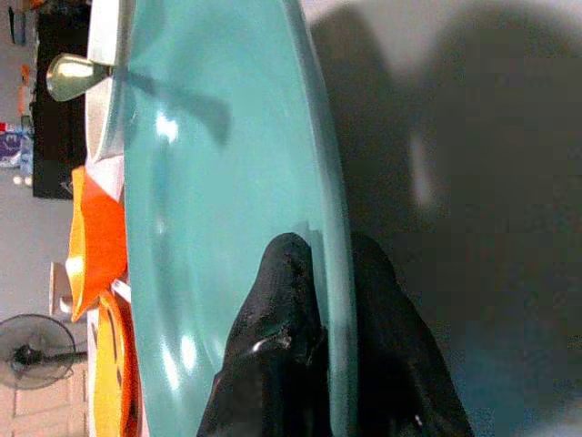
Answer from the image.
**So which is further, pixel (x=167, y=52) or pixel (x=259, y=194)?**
pixel (x=167, y=52)

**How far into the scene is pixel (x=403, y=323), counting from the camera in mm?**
62

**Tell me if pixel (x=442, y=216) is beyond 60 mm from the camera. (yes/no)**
yes

